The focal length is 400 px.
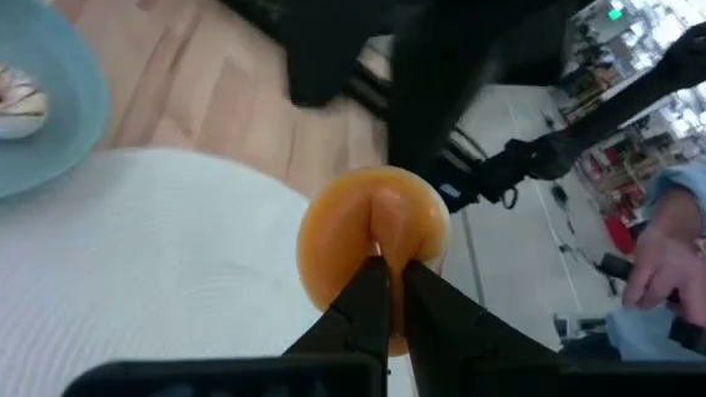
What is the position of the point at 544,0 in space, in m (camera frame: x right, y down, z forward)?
(0.070, -0.072, 0.144)

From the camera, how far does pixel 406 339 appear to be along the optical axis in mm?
94

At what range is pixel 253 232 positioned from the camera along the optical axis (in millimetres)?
352

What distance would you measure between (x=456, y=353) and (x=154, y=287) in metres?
0.261

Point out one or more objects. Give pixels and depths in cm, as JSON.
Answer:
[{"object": "small orange donut", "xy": [373, 241], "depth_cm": 11.0}, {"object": "teal plate", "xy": [64, 117], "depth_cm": 27.6}]

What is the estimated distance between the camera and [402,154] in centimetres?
13.9

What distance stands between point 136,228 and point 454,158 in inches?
21.89

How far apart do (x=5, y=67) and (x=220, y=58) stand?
0.668ft

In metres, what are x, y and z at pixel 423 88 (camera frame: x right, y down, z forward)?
(0.026, -0.040, 0.145)

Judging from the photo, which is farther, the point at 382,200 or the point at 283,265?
the point at 283,265

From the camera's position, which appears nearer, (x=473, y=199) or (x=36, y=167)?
(x=36, y=167)

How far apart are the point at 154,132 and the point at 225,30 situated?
183mm

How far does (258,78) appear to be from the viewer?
45.5 centimetres

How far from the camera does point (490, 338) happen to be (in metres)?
0.064

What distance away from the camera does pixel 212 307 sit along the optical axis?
295 millimetres

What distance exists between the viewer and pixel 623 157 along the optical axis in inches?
134.61

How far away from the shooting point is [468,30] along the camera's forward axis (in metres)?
0.147

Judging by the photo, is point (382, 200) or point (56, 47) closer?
point (382, 200)
